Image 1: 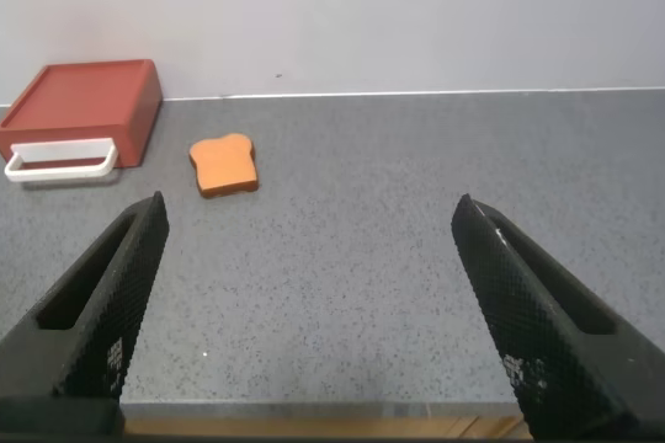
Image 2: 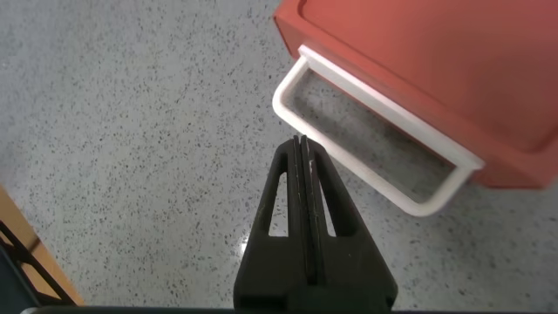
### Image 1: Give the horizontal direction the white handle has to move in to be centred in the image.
right

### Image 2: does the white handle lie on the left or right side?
right

